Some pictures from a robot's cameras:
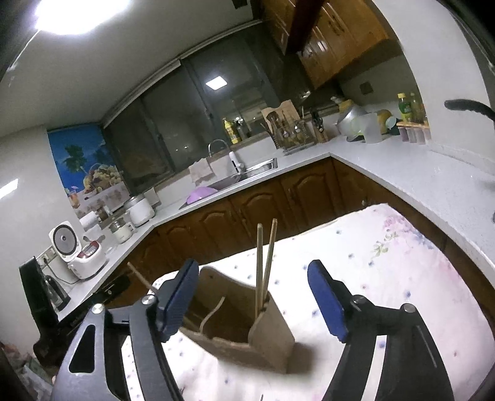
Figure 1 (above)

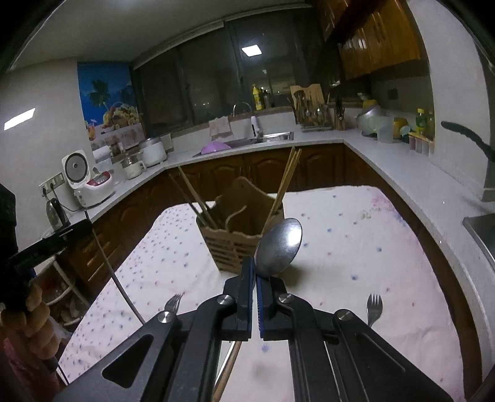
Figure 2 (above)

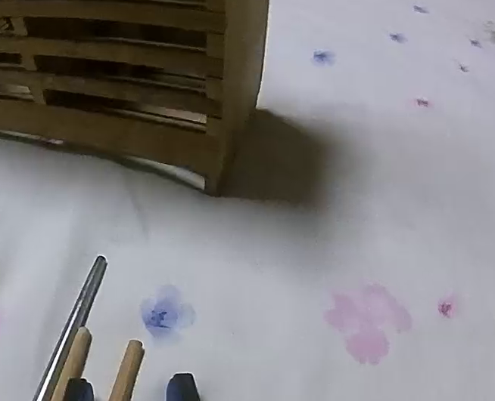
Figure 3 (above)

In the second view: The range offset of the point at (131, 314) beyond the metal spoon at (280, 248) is 8 in.
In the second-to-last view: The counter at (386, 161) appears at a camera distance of 24 in.
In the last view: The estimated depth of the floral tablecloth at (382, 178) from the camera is 7 in.
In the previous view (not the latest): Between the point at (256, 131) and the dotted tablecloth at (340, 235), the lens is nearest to the dotted tablecloth at (340, 235).
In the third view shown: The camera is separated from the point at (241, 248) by 6 in.
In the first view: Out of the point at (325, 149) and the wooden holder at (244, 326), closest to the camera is the wooden holder at (244, 326).
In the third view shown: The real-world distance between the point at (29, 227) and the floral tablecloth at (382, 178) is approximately 5 in.
